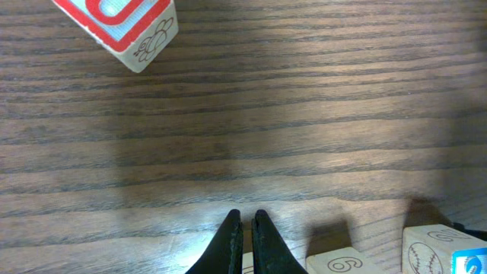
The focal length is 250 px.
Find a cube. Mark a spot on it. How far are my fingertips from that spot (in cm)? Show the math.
Where the fingertips would meet: pixel (242, 224), depth ~ 9.5 cm
Cube: pixel (340, 261), depth ~ 12.6 cm
Ahead = object depth - fingertip depth = 12.6 - 9.5 = 3.1 cm
Right of the fingertips ~ 5.0 cm
Down from the fingertips ~ 3.0 cm
Distance = sqrt(ahead**2 + right**2 + down**2) = sqrt(3.1**2 + 5.0**2 + 3.0**2) = 6.6 cm
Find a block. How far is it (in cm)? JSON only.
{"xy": [131, 25], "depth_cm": 8.6}
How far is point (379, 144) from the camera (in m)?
0.142
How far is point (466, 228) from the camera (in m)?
0.157
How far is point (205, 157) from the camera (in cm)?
12.2
